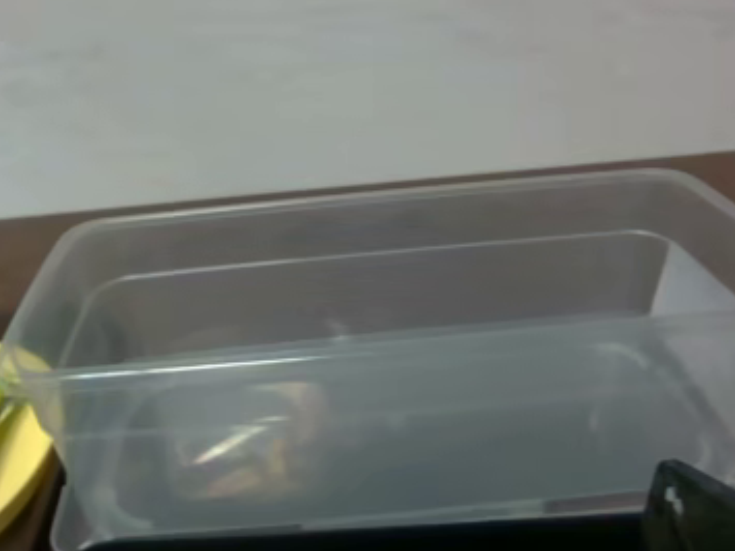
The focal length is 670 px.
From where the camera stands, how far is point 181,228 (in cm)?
33.3

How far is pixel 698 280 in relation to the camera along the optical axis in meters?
0.35

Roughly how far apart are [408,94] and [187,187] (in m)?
0.21

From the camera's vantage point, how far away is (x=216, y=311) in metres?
0.36

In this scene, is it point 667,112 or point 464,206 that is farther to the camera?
point 667,112

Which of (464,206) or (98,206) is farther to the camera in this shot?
(98,206)

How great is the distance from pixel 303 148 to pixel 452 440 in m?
0.38

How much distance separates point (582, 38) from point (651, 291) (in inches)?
10.94

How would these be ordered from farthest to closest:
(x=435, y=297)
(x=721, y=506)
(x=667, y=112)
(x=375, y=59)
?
(x=667, y=112) > (x=375, y=59) > (x=435, y=297) > (x=721, y=506)

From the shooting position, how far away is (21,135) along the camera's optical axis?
56.0 centimetres

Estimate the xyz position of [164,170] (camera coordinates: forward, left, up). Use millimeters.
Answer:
(591, 183, 94)

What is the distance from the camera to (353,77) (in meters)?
0.57

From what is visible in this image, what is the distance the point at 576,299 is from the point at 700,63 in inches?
12.93

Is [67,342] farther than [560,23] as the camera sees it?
No

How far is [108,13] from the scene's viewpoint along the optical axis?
52.1 cm

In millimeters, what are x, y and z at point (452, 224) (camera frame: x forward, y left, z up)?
(354, -43, 26)

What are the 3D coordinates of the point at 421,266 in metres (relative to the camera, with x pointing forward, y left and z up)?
(0.364, -0.028, 0.005)

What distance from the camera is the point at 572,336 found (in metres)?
0.24

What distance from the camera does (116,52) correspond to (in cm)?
53.6

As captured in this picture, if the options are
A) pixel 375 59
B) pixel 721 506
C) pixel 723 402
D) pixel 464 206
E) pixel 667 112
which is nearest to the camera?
pixel 721 506

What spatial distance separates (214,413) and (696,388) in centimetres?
18.1

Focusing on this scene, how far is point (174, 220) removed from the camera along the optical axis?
1.082 feet

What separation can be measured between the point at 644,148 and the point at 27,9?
542 mm
